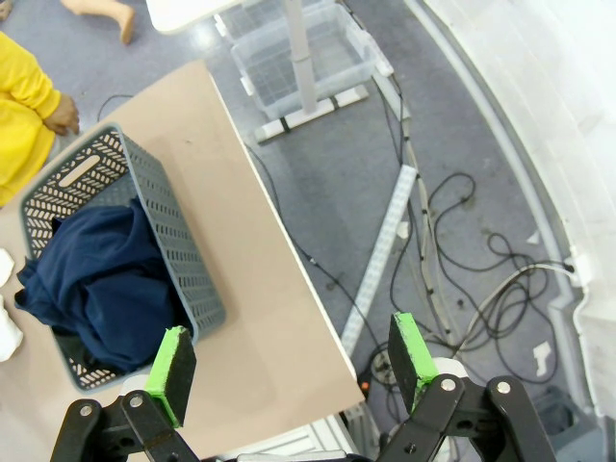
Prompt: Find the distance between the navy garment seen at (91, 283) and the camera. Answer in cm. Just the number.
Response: 29

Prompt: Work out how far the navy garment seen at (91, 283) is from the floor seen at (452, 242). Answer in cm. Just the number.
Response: 128

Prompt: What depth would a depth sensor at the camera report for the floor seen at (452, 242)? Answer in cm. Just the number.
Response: 131

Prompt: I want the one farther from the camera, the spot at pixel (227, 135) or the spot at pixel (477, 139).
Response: spot at pixel (477, 139)

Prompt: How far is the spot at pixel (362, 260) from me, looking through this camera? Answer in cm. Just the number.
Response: 134

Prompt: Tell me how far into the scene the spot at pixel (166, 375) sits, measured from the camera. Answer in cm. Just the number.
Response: 10

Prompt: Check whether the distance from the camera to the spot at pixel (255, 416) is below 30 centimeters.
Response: no

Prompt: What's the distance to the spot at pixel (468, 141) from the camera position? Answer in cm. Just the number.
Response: 133

